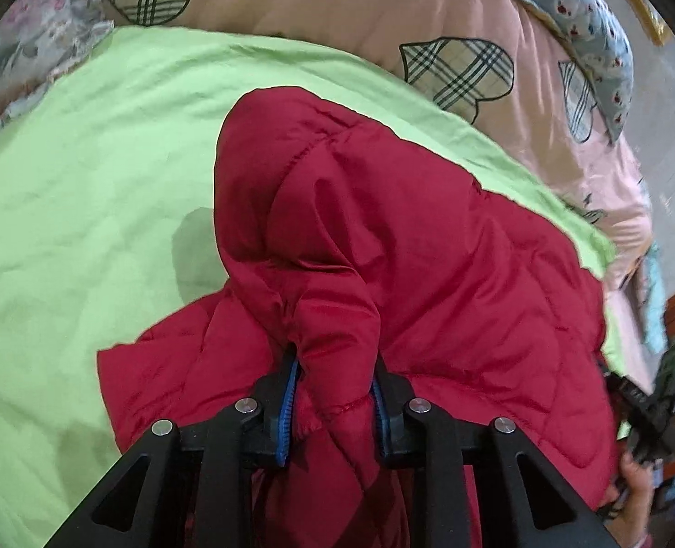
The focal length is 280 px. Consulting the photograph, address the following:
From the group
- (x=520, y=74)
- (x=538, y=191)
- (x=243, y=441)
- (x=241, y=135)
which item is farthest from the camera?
(x=538, y=191)

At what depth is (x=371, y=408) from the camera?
0.266ft

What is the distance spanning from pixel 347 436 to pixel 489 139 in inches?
18.73

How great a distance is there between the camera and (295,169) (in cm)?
9.7

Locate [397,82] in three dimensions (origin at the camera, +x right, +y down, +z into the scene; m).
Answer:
(0.096, -0.296, 0.368)

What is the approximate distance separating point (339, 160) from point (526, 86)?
0.425 metres

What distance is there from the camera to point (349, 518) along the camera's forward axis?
62 mm

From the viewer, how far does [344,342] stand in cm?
8.7

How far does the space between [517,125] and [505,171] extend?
8.7 centimetres

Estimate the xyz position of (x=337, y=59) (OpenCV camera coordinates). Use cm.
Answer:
(0.4, -34.3, 36.8)

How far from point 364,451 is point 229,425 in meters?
0.040

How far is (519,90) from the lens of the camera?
0.307 metres

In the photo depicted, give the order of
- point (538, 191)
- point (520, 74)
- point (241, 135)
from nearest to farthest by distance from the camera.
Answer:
1. point (241, 135)
2. point (520, 74)
3. point (538, 191)

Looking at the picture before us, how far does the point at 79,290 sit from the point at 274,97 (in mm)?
166

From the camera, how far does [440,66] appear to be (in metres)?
0.329

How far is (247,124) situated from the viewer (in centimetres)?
10.4

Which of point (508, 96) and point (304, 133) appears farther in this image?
point (508, 96)

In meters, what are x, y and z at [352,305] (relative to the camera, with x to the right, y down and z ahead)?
(0.005, 0.010, 0.094)

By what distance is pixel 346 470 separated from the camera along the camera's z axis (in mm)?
72

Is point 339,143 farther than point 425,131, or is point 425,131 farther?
point 425,131

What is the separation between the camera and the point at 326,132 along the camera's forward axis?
0.114 meters

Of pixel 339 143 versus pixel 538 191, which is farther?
pixel 538 191

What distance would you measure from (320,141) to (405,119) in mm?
378
